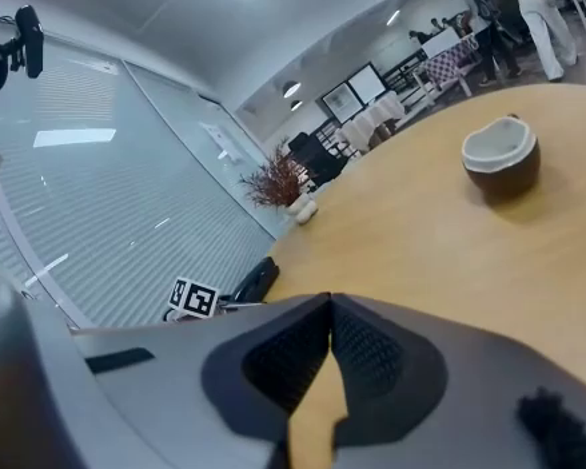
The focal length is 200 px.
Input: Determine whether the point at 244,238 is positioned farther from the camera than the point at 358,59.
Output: No.
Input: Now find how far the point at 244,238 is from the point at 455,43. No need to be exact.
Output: 3.4 metres.
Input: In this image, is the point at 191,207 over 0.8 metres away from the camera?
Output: Yes.
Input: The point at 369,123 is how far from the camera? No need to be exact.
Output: 2.0 metres.
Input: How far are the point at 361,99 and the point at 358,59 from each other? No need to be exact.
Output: 1.8 metres.
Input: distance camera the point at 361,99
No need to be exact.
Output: 2.1 metres.
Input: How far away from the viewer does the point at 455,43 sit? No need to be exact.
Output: 1.3 metres.
